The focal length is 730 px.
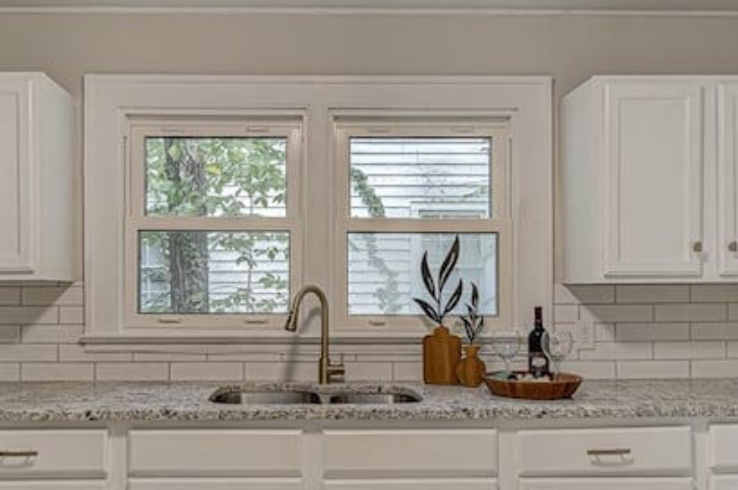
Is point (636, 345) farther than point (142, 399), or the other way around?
point (636, 345)

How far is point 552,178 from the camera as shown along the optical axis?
3028 millimetres

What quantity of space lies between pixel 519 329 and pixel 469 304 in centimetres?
22

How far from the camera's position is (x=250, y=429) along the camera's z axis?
7.24 ft

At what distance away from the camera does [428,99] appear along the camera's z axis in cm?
299

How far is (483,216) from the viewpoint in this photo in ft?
10.0

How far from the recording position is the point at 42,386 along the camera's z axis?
2.69 metres

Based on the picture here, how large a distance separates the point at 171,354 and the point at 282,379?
0.46 metres

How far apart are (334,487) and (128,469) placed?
2.12 feet

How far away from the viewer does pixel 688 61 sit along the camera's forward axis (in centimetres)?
313

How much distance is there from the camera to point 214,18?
2.97 meters

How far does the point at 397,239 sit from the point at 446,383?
2.03 ft

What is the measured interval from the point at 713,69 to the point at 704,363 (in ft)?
3.93

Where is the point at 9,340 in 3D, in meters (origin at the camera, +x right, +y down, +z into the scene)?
(-1.45, 0.38, 2.82)

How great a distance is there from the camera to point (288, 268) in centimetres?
295

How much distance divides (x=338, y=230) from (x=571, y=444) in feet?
4.00

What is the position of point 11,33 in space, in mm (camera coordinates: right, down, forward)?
(-1441, -853, 2906)

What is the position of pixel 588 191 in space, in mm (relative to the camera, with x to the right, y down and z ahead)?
(805, -194, 2785)

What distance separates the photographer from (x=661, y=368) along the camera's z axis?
3034 millimetres

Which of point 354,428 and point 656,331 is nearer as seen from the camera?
point 354,428
